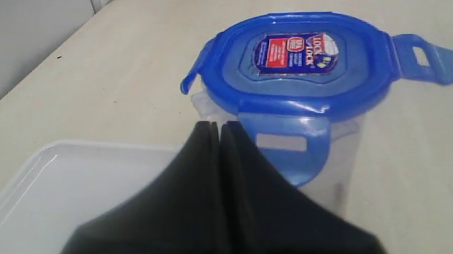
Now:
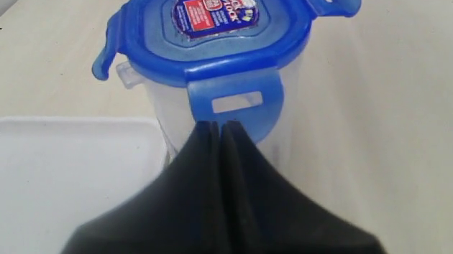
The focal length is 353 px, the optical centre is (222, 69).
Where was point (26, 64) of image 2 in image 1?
[82, 91]
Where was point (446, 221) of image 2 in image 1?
out of view
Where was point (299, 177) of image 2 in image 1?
[353, 223]
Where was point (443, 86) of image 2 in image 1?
out of view
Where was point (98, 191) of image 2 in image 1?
hidden
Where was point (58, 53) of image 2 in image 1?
[112, 81]
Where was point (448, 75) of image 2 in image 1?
out of view
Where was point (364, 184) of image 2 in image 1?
[424, 235]
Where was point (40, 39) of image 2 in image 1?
[96, 68]
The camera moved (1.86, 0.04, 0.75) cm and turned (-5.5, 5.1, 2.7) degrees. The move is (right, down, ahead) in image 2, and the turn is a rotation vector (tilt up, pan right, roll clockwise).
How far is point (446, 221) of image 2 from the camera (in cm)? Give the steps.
Match in image 1: out of view, so can't triangulate
Depth ≈ 24.5 cm
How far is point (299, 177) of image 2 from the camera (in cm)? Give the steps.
Match in image 1: (353, 223)
Lens distortion: small
Corrected for the turn = (353, 223) rotated by (5.5, -5.1, -2.7) degrees = (320, 175)
Disparity in x = 320 − 299 = 21 px
Pixels from centre = 320 − 222 = 98 px
Depth = (focal length × move right − pixels from centre × move ahead) / disparity = (353 × 1.86 − 98 × 0.75) / 21 = (656.58 − 73.5) / 21 = 583.08 / 21 = 27.8 cm
